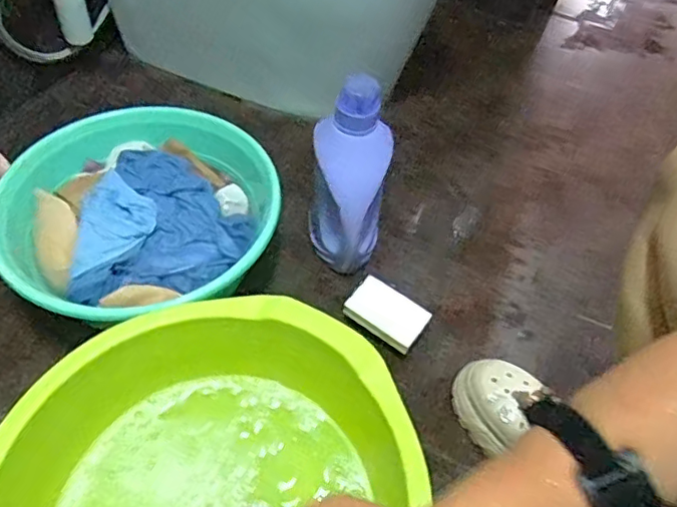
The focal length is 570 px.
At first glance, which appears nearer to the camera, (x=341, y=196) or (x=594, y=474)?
(x=594, y=474)

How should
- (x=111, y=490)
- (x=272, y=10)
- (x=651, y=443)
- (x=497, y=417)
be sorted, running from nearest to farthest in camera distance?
(x=651, y=443) → (x=111, y=490) → (x=497, y=417) → (x=272, y=10)

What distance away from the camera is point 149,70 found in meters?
1.19

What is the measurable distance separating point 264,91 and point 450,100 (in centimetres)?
40.6

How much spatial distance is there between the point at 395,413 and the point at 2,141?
2.878 feet

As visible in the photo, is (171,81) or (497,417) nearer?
(497,417)

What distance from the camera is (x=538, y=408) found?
37.1 cm

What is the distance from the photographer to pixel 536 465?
1.083ft

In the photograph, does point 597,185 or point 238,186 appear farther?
point 597,185

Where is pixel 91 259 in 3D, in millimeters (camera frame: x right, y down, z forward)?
(-334, 7, 767)

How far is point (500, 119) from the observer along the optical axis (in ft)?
3.94

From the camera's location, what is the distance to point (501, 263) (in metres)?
0.96

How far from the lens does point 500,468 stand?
1.128 feet

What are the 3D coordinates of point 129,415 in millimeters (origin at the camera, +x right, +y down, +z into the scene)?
(-243, 188, 672)

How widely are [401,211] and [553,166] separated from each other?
37.2cm

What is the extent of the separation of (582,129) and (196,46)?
0.84 meters

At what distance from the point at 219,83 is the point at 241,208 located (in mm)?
415

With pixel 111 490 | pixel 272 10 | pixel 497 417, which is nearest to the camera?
pixel 111 490

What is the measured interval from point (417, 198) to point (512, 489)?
0.74 meters

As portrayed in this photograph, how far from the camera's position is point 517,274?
3.131ft

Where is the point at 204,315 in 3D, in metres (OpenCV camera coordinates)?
(-0.148, 0.067, 0.629)

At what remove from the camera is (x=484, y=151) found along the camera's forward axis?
3.792 ft

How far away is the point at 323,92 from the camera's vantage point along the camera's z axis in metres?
1.15
